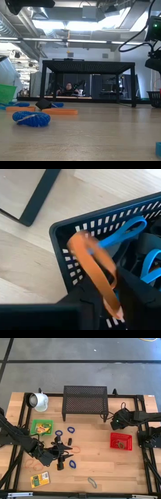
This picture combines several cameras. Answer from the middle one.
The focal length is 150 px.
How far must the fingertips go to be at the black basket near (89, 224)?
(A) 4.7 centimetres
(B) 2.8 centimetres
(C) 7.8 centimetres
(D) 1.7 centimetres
A
